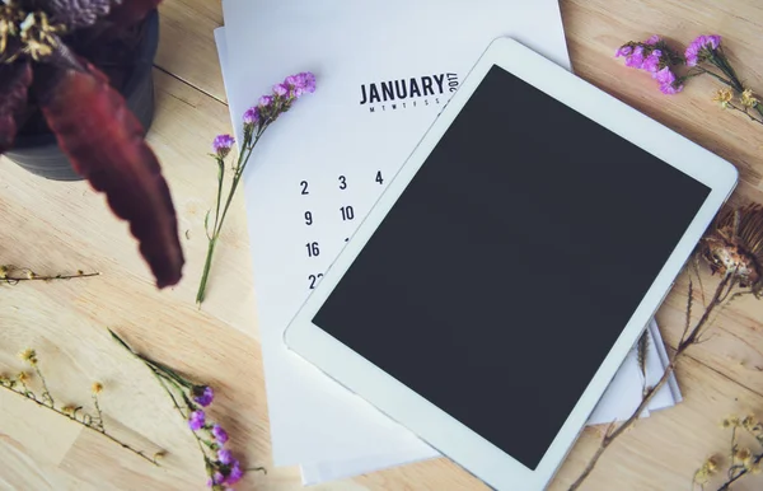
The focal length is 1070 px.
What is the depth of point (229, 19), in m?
0.682
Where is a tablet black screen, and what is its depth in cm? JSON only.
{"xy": [511, 265], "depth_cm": 63.4}
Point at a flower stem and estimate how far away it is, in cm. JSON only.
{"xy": [226, 206], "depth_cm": 65.9}
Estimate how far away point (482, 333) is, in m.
0.623
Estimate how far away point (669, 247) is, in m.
0.635
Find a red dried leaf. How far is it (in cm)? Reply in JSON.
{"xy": [116, 164], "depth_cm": 52.3}
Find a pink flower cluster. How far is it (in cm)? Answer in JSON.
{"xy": [280, 98], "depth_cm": 66.4}
